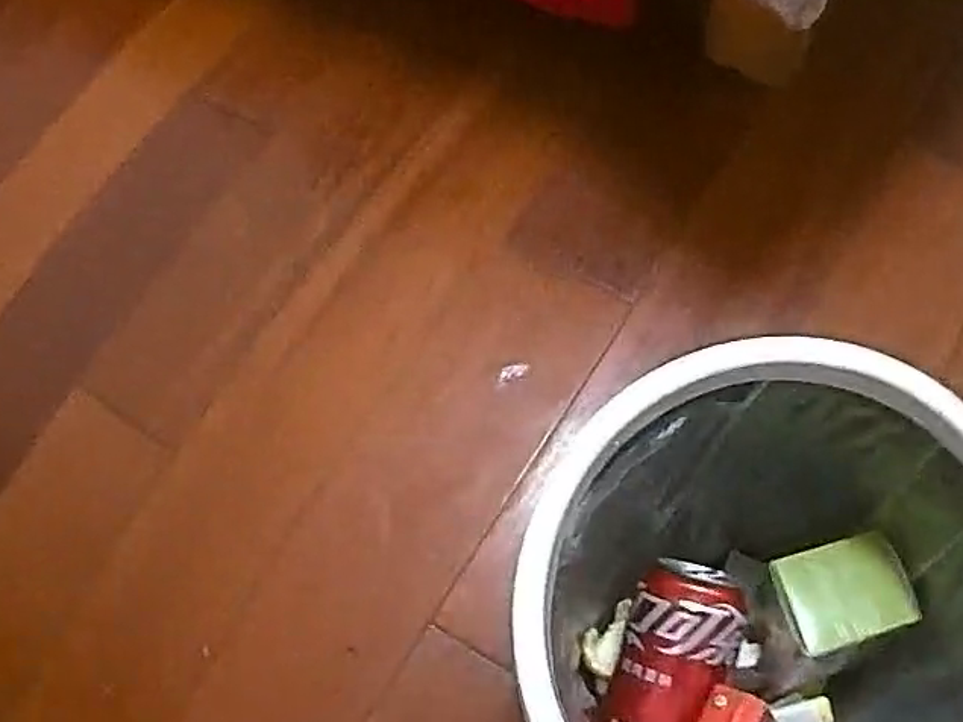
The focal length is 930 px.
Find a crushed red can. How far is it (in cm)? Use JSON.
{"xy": [690, 610], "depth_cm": 47.4}
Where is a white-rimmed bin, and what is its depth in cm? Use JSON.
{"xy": [783, 446], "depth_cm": 45.2}
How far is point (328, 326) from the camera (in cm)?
70.6
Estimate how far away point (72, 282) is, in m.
0.725
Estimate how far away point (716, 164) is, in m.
0.745
